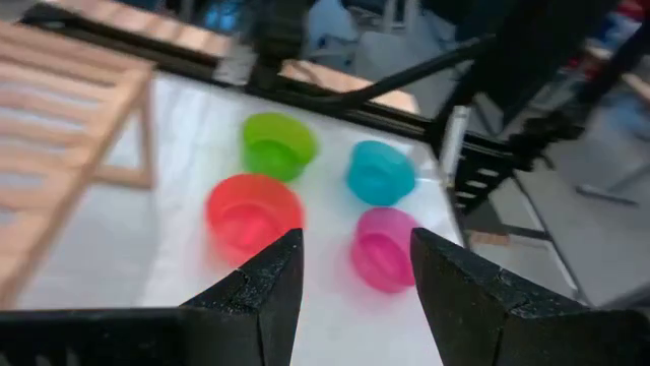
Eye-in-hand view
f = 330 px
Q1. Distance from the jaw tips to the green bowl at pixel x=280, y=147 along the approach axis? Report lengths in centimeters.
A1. Moving straight along its axis, the tool tip reaches the level of the green bowl after 39.9 cm.

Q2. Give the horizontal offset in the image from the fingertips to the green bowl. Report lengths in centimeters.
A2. Taken left-right from the claw, the green bowl is located 8.5 cm left.

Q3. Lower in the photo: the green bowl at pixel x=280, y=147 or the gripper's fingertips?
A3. In the photo, the gripper's fingertips appear lower than the green bowl at pixel x=280, y=147.

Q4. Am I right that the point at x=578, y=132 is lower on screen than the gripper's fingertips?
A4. No.

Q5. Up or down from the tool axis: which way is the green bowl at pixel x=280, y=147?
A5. In the end effector's frame, pointing straight at the green bowl at pixel x=280, y=147 requires the gripper to move down.

